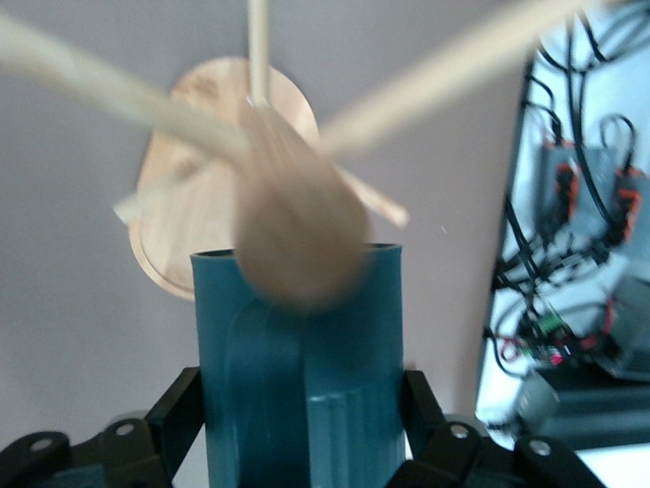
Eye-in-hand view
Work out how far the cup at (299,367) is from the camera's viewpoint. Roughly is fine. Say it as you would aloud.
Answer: ten centimetres
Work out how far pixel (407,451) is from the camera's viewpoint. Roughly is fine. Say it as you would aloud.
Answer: twenty-four centimetres
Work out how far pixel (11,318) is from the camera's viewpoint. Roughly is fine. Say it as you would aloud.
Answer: thirty-six centimetres
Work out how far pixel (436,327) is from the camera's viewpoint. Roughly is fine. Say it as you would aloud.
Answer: forty-six centimetres
